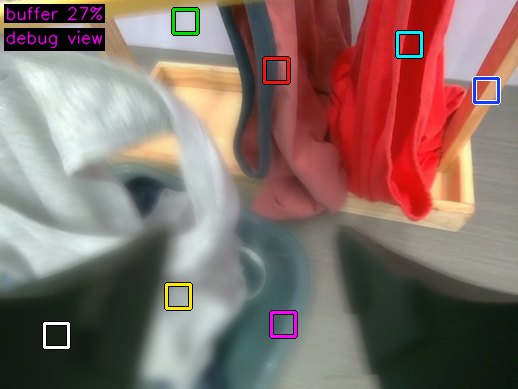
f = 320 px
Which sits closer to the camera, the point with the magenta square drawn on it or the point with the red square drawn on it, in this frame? point with the red square drawn on it
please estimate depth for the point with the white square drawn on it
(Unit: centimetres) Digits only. 6.7
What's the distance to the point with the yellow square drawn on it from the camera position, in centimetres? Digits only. 29.4
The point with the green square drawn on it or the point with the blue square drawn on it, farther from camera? point with the green square drawn on it
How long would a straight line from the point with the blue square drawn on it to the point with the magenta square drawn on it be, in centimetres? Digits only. 33.9
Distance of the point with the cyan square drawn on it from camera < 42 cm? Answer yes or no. yes
